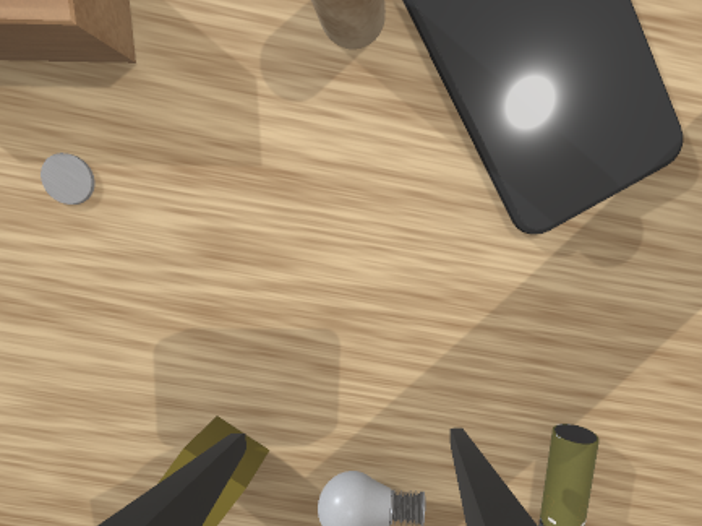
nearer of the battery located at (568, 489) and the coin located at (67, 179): the battery
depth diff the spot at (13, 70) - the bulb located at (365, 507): 2.9 cm
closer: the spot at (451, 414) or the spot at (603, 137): the spot at (603, 137)
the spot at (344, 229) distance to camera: 16.5 cm
